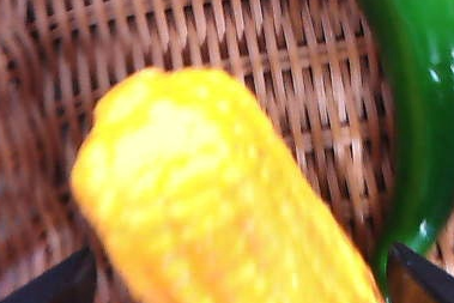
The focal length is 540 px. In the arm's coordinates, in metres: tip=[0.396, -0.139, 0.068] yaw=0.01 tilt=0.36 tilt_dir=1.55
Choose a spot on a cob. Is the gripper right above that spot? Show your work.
Cob: at (235, 297)
Spot straight below the gripper: (247, 260)
Gap right in the image ≈ -0.003 m
Gap up in the image ≈ -0.004 m
Image right, in the arm's axes = (cos(yaw), sin(yaw)) = (cos(0.01), sin(0.01)) = (1.000, 0.010)
Image up, in the arm's axes = (-sin(yaw), cos(yaw)) = (-0.010, 1.000)
Move = gap right × image right + gap up × image up = -0.003 × (1.000, 0.010) + (-0.004) × (-0.010, 1.000) = (-0.003, -0.004) m
New position = tip + move = (0.396, -0.139) + (-0.003, -0.004) = (0.393, -0.143) m
Distance to move = √((-0.003)² + (-0.004)²) = 0.005 m
Lined up (within 0.02 m)? 0.005 < 0.02, so yes
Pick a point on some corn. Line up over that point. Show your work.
Corn: at (241, 255)
Spot straight below the gripper: (247, 260)
Gap right in the image ≈ -0.002 m
Gap up in the image ≈ 0.005 m
Image right, in the arm's axes = (cos(yaw), sin(yaw)) = (cos(0.01), sin(0.01)) = (1.000, 0.010)
Image up, in the arm's axes = (-sin(yaw), cos(yaw)) = (-0.010, 1.000)
Move = gap right × image right + gap up × image up = -0.002 × (1.000, 0.010) + 0.005 × (-0.010, 1.000) = (-0.002, 0.005) m
New position = tip + move = (0.396, -0.139) + (-0.002, 0.005) = (0.394, -0.134) m
Distance to move = √((-0.002)² + 0.005²) = 0.005 m
Lined up already (within 0.02 m)? 0.005 < 0.02, so yes
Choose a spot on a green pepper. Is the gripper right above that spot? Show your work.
Green pepper: at (403, 46)
Spot straight below the gripper: (247, 260)
Gap right in the image ≈ 0.038 m
Gap up in the image ≈ 0.050 m
Image right, in the arm's axes = (cos(yaw), sin(yaw)) = (cos(0.01), sin(0.01)) = (1.000, 0.010)
Image up, in the arm's axes = (-sin(yaw), cos(yaw)) = (-0.010, 1.000)
Move = gap right × image right + gap up × image up = 0.038 × (1.000, 0.010) + 0.050 × (-0.010, 1.000) = (0.037, 0.050) m
New position = tip + move = (0.396, -0.139) + (0.037, 0.050) = (0.433, -0.089) m
Distance to move = √(0.037² + 0.050²) = 0.062 m
Lined up (within 0.02 m)? 0.062 ≥ 0.02, so no
